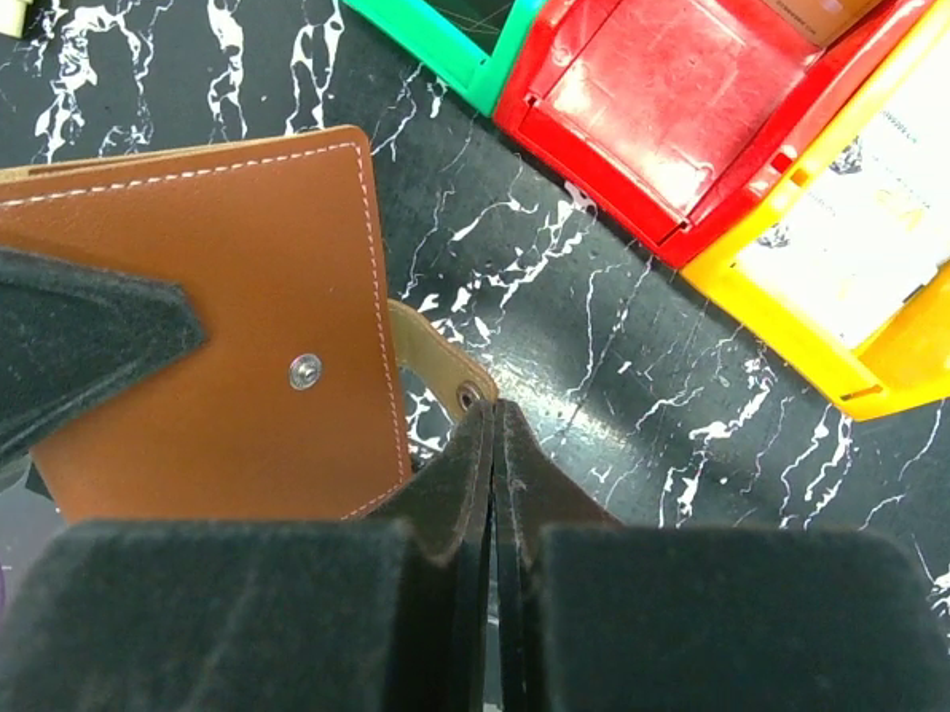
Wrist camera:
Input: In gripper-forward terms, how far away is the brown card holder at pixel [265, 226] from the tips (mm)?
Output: 17 mm.
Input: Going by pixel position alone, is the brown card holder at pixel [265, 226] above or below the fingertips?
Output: Above.
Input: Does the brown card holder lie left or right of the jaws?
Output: Left.
